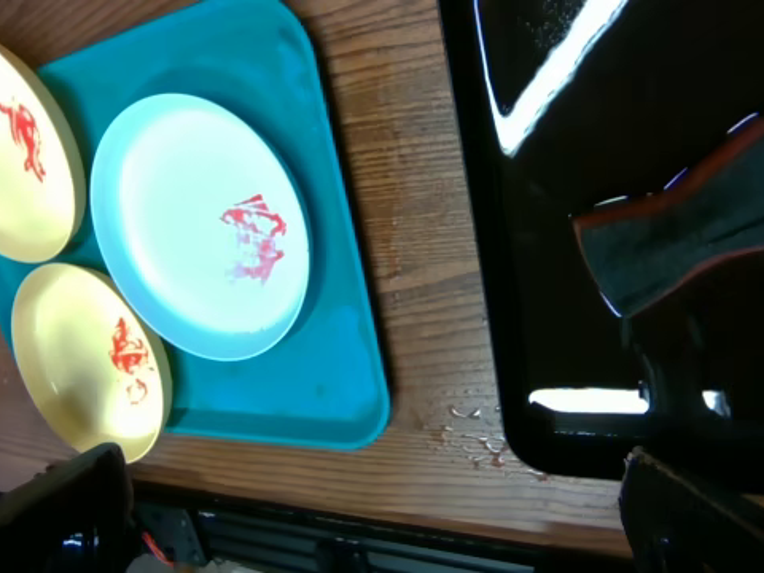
Q: Swinging the camera left or right: which one points it more away from the small red fleck at (24, 134)?
(a) right
(b) left
A: a
Q: If you covered the half of the photo that does show the small red fleck at (24, 134), which half would stay visible, right or left?
(a) right
(b) left
A: a
